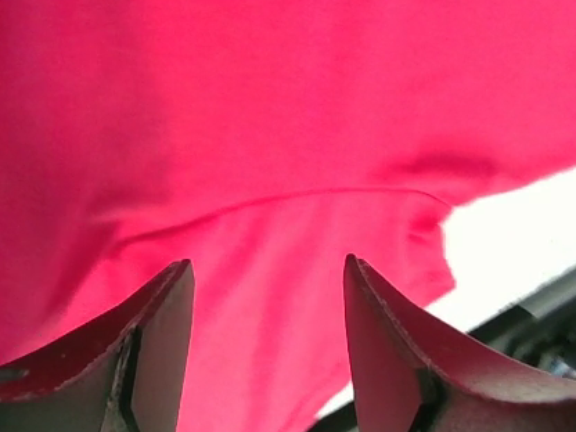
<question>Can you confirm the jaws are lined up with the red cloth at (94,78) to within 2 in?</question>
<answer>No</answer>
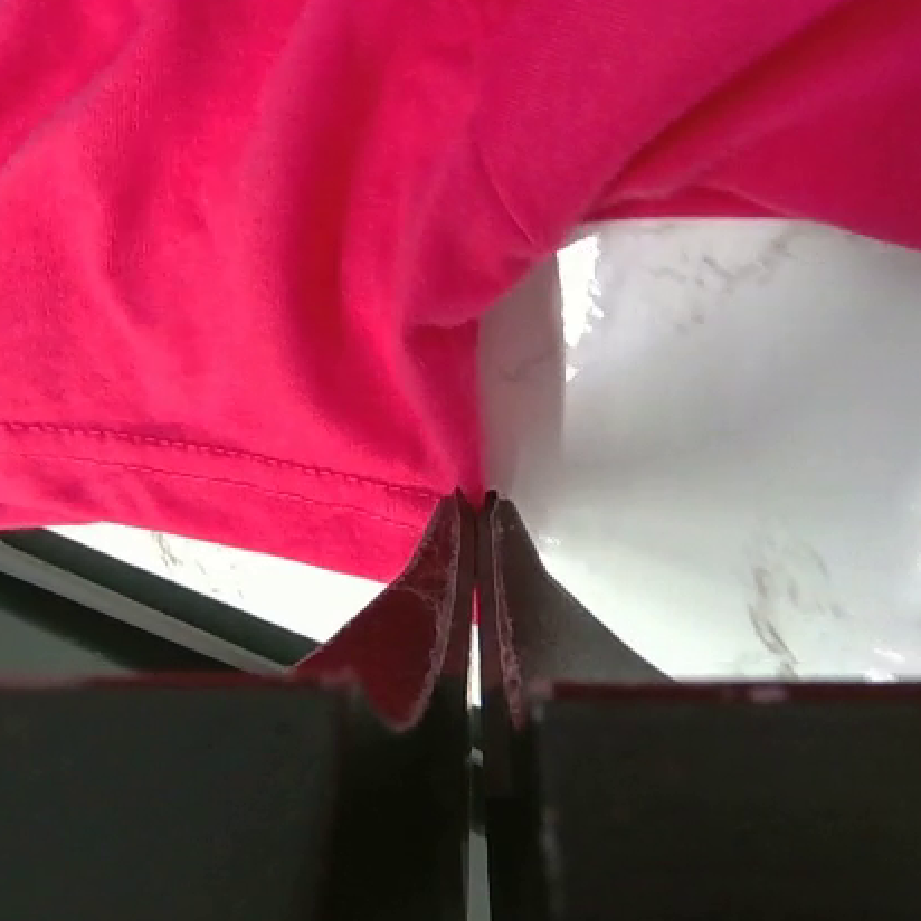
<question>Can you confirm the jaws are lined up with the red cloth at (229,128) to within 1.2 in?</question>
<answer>No</answer>
